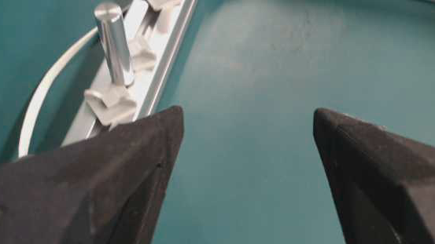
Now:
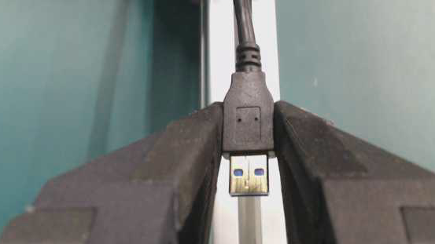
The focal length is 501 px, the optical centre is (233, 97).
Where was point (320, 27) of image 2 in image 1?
out of view
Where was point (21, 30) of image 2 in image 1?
[433, 54]
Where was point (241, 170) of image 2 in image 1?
out of view
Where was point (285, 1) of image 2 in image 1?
out of view
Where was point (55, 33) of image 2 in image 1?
out of view
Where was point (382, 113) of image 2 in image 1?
out of view
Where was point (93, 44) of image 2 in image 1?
out of view
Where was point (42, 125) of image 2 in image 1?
out of view
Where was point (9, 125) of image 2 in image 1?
[433, 108]
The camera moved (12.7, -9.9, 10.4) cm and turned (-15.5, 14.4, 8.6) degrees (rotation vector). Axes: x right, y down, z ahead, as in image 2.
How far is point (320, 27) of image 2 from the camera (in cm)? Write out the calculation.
In image 1: out of view, so can't triangulate
Depth by eye ≈ 25.0 cm
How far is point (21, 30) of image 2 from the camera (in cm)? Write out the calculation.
In image 1: (433, 54)
Lens distortion: small
Corrected for the turn = (433, 54) rotated by (15.5, -14.4, -8.6) degrees = (287, -103)
Shift in x = 287 - 21 = 266 px
Pixels from centre = 287 - 233 = 54 px
Depth = (focal length × move right - pixels from centre × move ahead) / shift = (501 × 12.7 - 54 × 10.4) / 266 = (6362.7 - 561.6) / 266 = 5801.1 / 266 = 21.8 cm
